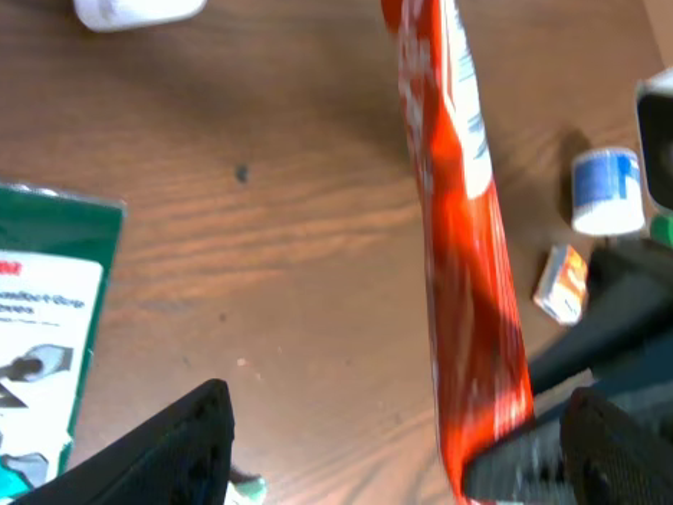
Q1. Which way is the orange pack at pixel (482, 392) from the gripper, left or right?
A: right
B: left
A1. A

